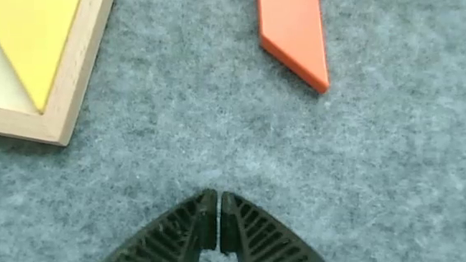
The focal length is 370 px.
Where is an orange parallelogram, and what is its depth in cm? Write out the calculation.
Position in the image: (291, 33)
Edge pixels: (259, 18), (320, 11)
Apparent span = √((320 - 259)² + (18 - 11)²) = 61 px
Real span ≈ 2.5 cm
Depth = focal length × real span / apparent span = 370 × 2.5 / 61 = 15.2 cm
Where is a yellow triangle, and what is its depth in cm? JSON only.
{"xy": [27, 0], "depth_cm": 15.6}
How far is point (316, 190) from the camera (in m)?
0.143
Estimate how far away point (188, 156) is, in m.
0.148
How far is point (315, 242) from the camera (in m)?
0.138
